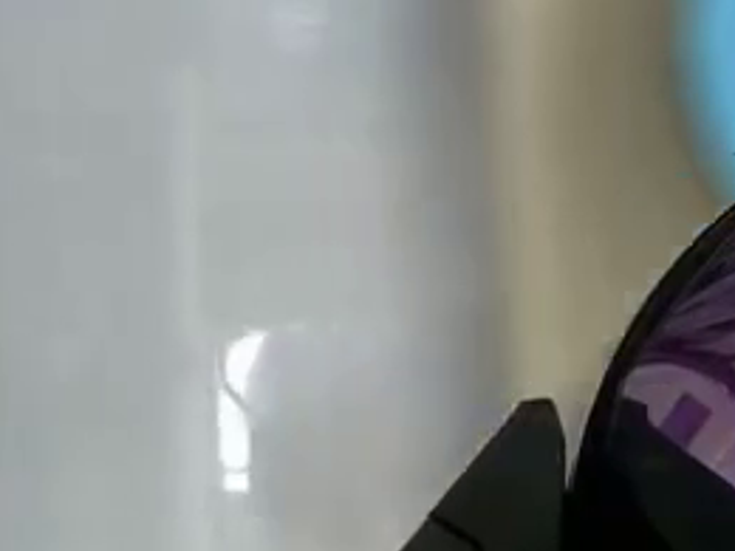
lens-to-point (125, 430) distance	13 in
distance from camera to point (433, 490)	12 in
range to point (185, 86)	13 in
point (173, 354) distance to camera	13 in
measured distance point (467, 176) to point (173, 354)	5 in
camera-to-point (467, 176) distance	13 in
